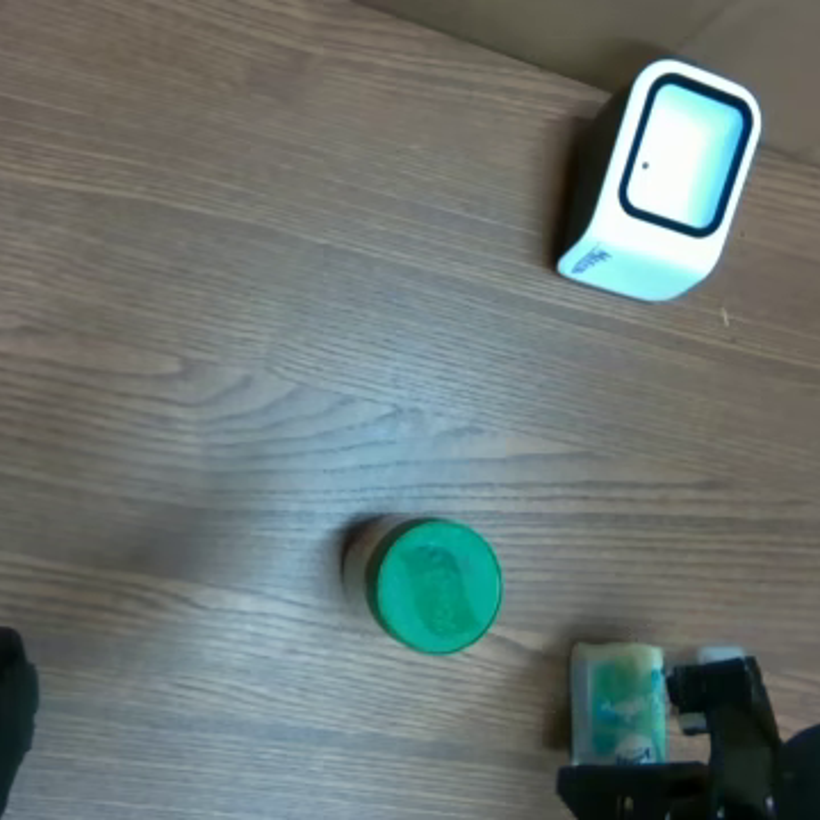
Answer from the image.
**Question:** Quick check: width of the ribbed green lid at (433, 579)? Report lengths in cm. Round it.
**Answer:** 7 cm

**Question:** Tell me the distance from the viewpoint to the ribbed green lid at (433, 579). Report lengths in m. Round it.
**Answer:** It's about 0.37 m away.

